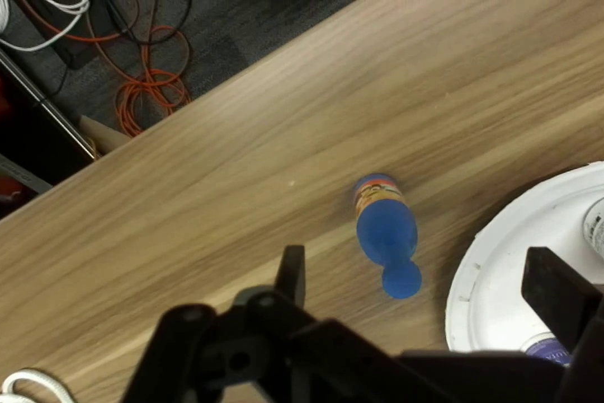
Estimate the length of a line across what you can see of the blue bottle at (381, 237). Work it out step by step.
Actual size: about 3.0 cm
Edges: (358, 241), (417, 231)
Apparent size = sqrt((417 - 358)^2 + (241 - 231)^2) = 60 px
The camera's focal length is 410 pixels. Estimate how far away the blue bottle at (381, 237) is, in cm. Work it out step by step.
Distance from the camera = focal length * actual size / apparent size = 410 * 3.0 / 60 = 20.5 cm
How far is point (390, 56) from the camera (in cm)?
24.6
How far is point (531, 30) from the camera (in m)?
0.242
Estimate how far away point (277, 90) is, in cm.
25.3
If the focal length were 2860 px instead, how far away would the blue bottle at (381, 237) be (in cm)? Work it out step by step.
Distance from the camera = focal length * actual size / apparent size = 2860 * 3.0 / 60 = 143.0 cm
